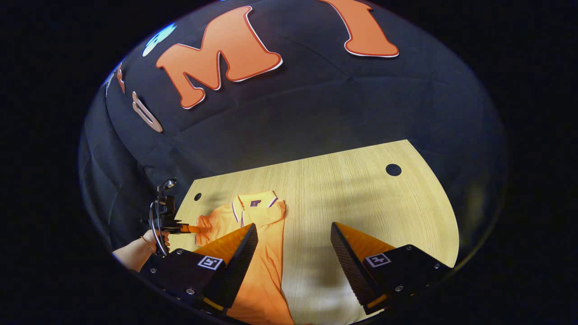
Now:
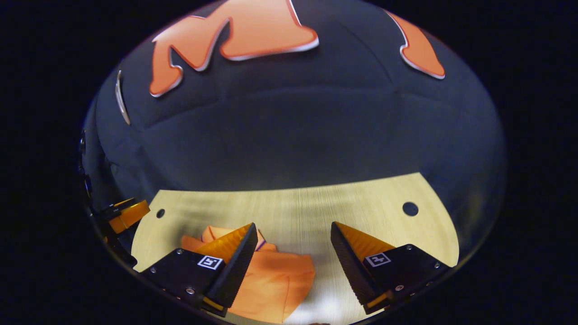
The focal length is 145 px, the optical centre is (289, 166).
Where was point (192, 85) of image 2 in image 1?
[213, 99]
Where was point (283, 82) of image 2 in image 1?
[271, 90]
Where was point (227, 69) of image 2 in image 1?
[234, 87]
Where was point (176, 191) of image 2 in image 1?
[209, 177]
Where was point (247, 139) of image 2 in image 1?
[257, 128]
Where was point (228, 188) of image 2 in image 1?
[251, 166]
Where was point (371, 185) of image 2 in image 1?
[358, 152]
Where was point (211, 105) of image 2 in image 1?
[230, 110]
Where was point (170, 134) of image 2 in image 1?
[202, 133]
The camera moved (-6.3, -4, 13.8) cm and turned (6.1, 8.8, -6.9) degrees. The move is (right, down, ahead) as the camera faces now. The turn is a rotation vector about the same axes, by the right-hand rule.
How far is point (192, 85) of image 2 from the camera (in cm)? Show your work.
Match in image 1: (213, 99)
Lens distortion: too large to triangulate
Depth ≈ 17.8 cm
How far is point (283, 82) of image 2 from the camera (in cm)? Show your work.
Match in image 1: (271, 90)
Lens distortion: too large to triangulate
Depth ≈ 19.0 cm
